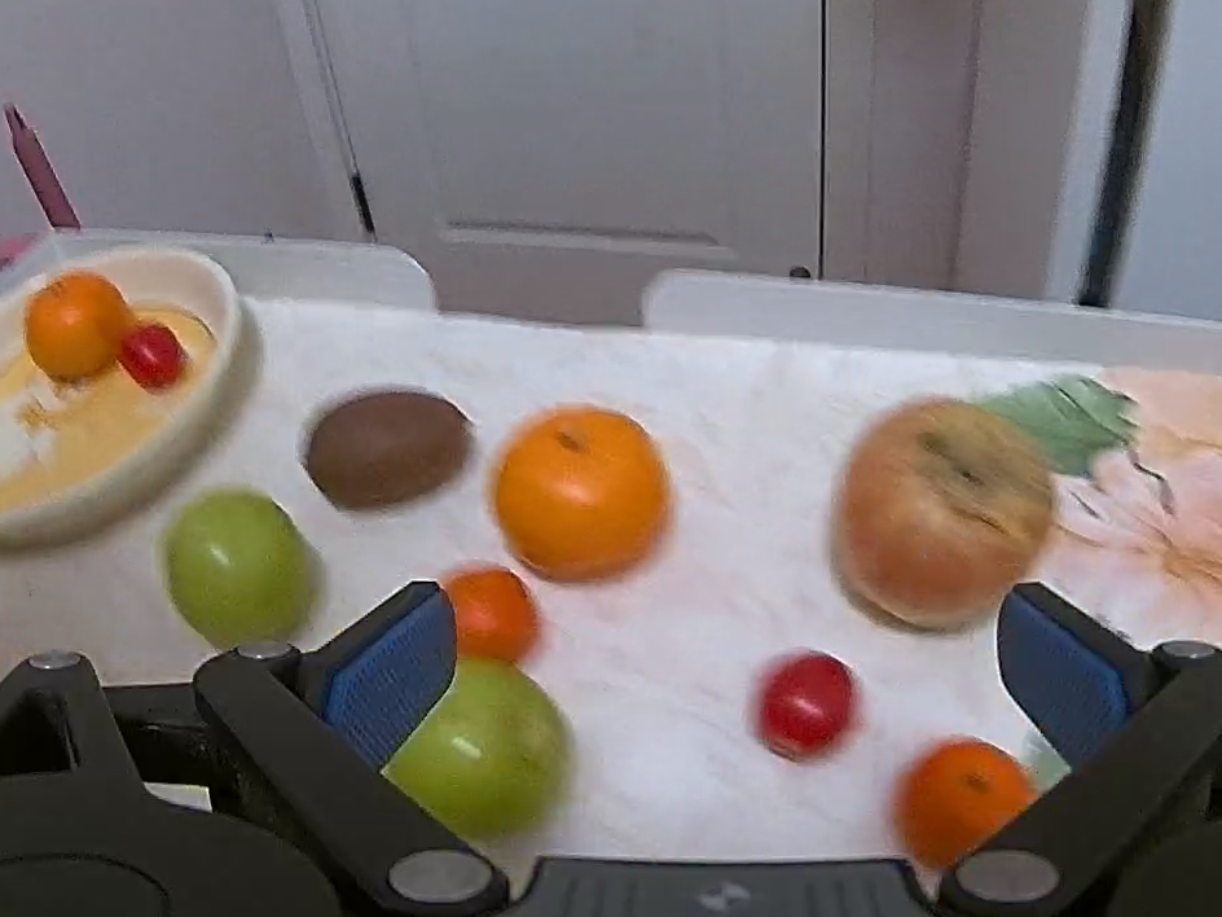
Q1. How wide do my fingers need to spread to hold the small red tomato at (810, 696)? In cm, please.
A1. 3 cm

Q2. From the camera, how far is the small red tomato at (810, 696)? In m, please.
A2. 0.27 m

